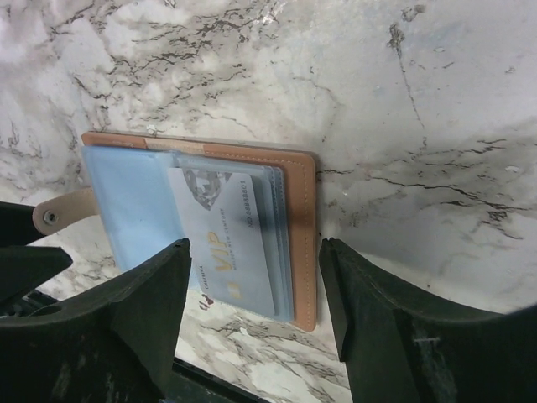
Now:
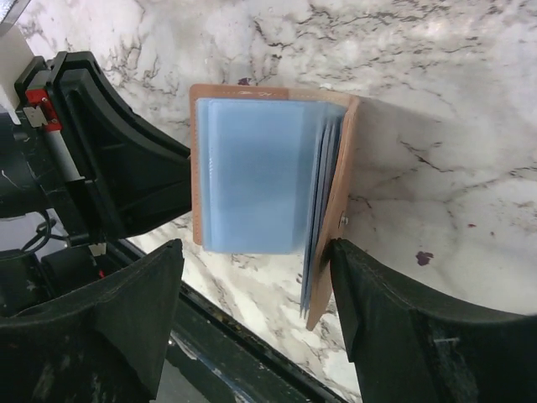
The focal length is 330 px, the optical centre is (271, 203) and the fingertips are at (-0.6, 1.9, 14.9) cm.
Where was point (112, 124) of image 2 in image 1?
out of view
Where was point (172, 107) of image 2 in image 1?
[43, 168]
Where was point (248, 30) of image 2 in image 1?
[73, 87]
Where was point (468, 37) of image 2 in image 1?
[234, 64]
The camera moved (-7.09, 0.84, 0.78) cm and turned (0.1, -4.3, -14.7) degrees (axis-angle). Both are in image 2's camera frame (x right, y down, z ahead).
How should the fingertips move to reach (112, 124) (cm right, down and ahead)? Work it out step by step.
Same point in image 1: out of view, so can't triangulate
Depth ≈ 16.7 cm
Right of the camera = (x − centre x) × depth ÷ focal length = (112 − 271) × 16.7 ÷ 330 = -8.0 cm
Down from the camera = (y − centre y) × depth ÷ focal length = (124 − 203) × 16.7 ÷ 330 = -4.0 cm
From the fingertips = (right, down, depth) − fingertips = (-8.0, -4.0, 16.7) − (-0.6, 1.9, 14.9) = (-7.4, -5.9, 1.8) cm
Would the fingertips close on that exact spot? no
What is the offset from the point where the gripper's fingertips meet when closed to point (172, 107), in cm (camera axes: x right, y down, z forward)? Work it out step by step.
Same point in image 1: (43, 168)
Lens distortion: small
Without the rotation = (43, 168) rotated by (-0.1, 4.3, 14.7) degrees = (93, 119)
Parallax in x = 93 − 172 = -79 px
Pixels from centre = 93 − 271 = -178 px
Depth = (focal length × move right − pixels from centre × move ahead) ÷ parallax = (330 × (-7.09) − (-178) × 0.78) ÷ (-79) = (-2339.7 − (-138.84)) ÷ (-79) = -2200.86 ÷ (-79) = 27.9 cm
Right of the camera = (x − centre x) × depth ÷ focal length = (172 − 271) × 27.9 ÷ 330 = -8.4 cm
Down from the camera = (y − centre y) × depth ÷ focal length = (107 − 203) × 27.9 ÷ 330 = -8.1 cm
From the fingertips = (right, down, depth) − fingertips = (-8.4, -8.1, 27.9) − (-0.6, 1.9, 14.9) = (-7.8, -10.0, 13.0) cm
Would the fingertips close on that exact spot? no
